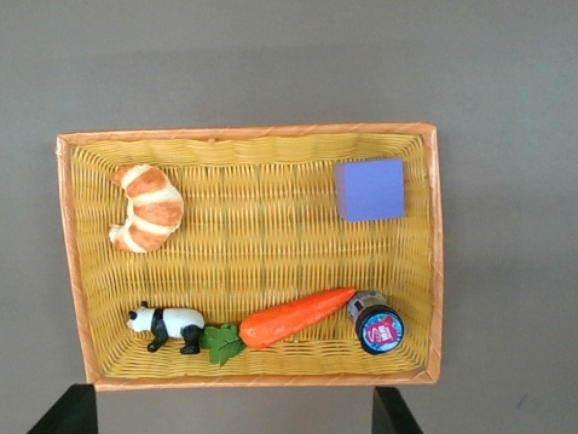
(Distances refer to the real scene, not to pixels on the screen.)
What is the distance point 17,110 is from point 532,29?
0.596 meters

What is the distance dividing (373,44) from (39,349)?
543 millimetres

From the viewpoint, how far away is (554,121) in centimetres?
56.1

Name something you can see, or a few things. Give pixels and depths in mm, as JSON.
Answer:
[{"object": "tray", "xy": [73, 256], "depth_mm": 485}]

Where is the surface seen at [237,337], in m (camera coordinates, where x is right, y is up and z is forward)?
(-0.060, -0.140, 0.536)

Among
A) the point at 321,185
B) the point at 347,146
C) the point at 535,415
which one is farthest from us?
the point at 535,415

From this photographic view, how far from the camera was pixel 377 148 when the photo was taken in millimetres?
518

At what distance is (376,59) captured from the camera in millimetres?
544

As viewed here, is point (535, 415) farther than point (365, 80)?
Yes

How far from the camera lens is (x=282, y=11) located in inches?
21.01

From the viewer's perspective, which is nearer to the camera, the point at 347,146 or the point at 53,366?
the point at 347,146

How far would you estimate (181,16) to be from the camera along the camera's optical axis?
52.8 centimetres

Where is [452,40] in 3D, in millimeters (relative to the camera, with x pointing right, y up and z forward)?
(184, 199, 546)

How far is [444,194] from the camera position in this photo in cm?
56.4

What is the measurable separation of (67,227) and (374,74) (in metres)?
0.379

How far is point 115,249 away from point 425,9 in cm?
44.6

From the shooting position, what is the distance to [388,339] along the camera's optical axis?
19.05 inches

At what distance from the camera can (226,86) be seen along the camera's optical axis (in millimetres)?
539
